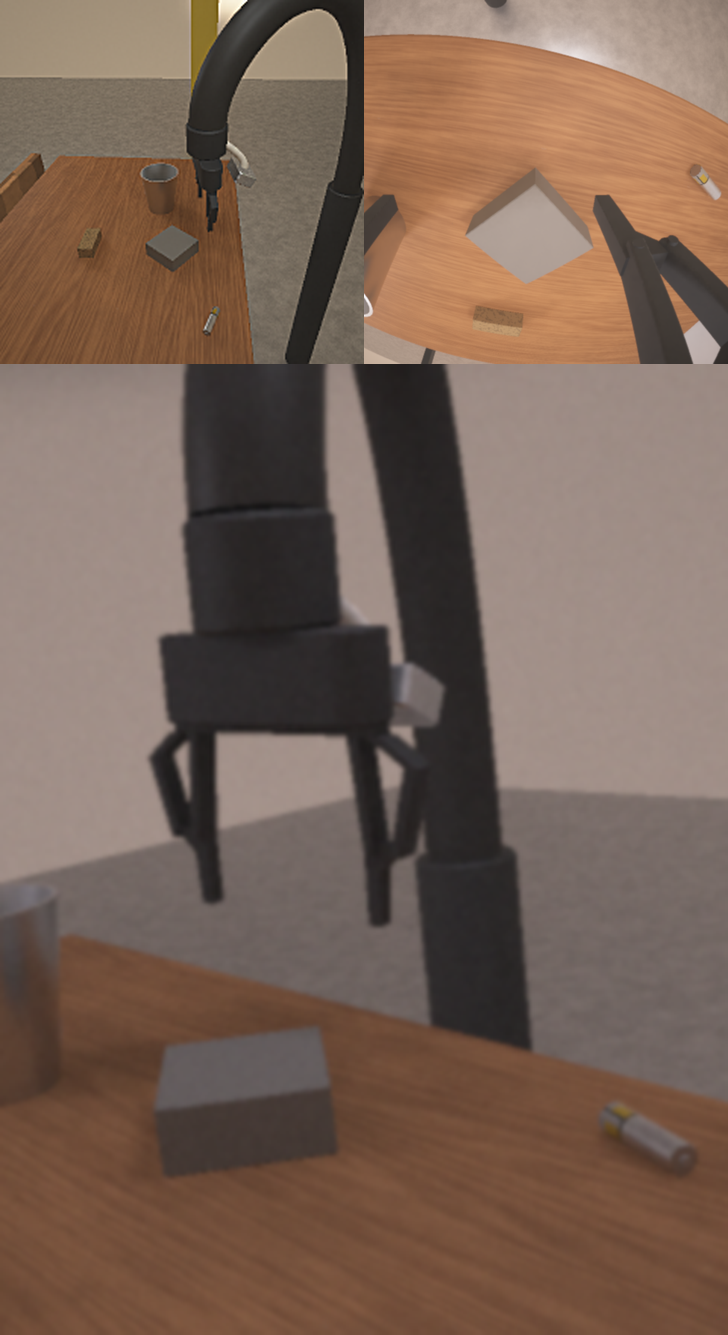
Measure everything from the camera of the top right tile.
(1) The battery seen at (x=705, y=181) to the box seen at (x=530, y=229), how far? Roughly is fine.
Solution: 7 in
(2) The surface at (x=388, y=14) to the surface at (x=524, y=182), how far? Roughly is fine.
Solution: 45 in
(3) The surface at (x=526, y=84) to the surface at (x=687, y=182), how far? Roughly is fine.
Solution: 7 in
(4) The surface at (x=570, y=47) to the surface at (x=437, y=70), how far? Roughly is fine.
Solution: 32 in
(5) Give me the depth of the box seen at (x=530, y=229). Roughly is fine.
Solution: 7 in
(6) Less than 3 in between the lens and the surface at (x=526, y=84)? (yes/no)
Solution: No
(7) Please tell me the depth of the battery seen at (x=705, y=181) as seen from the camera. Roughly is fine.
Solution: 7 in
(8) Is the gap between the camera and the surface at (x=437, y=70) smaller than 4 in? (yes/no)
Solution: No
